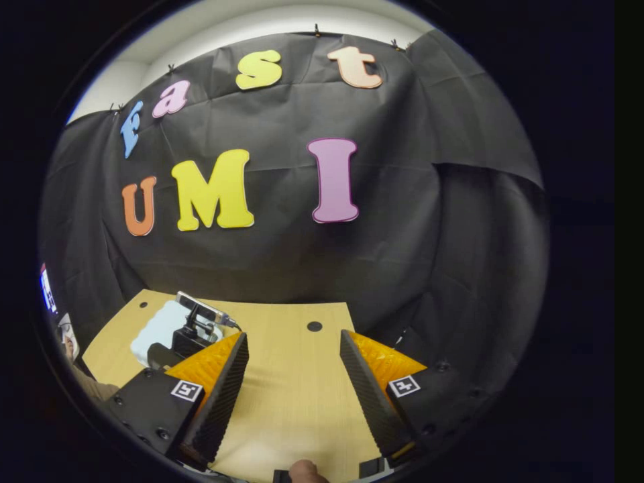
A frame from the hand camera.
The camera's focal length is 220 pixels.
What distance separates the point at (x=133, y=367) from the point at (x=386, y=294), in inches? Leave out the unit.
42

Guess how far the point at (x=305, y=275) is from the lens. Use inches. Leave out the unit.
34

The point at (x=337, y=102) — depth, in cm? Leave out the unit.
68

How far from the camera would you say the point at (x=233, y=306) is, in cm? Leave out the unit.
85

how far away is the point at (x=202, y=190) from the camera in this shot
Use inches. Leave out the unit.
29

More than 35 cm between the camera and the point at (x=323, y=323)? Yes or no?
Yes.

